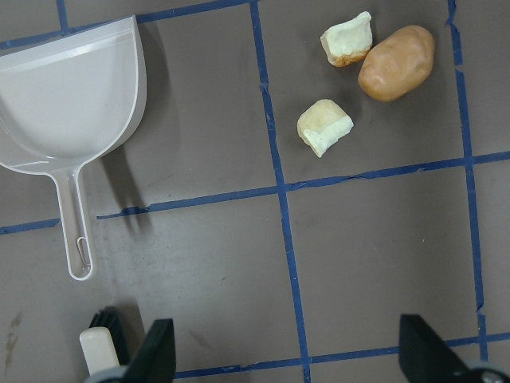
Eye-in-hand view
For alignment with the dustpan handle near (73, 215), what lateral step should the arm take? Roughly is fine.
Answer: It comes to 22 centimetres to the left.
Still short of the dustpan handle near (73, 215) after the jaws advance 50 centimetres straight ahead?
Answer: Nope.
